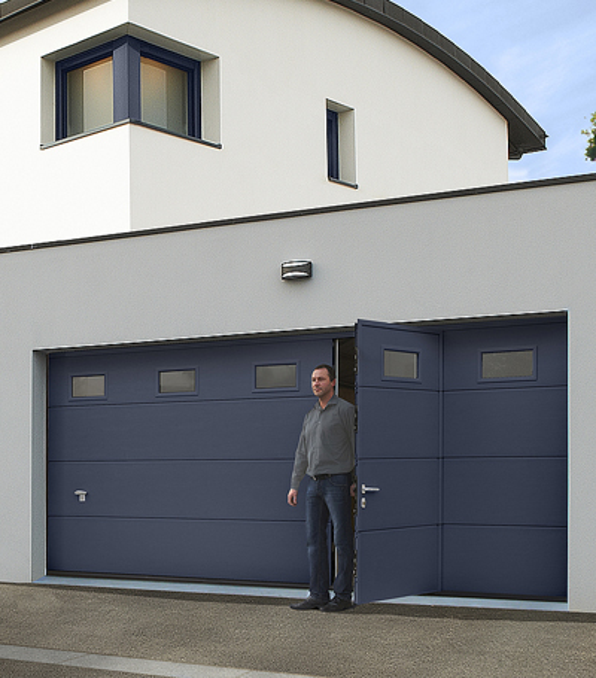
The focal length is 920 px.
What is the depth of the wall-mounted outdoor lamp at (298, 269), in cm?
831.2
